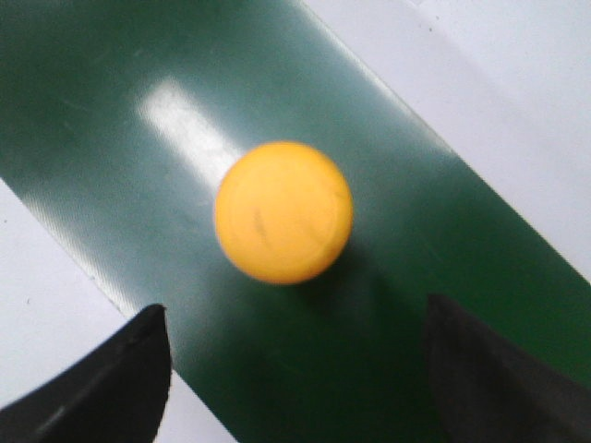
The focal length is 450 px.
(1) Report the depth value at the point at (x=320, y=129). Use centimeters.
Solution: 19.6 centimeters
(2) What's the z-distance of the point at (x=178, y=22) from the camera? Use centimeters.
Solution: 20.3 centimeters
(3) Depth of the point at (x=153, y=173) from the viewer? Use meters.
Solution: 0.197 meters
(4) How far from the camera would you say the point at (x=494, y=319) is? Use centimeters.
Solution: 18.7 centimeters
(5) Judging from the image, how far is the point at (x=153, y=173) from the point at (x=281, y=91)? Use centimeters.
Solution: 6.6 centimeters
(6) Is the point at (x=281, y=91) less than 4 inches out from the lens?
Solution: Nope
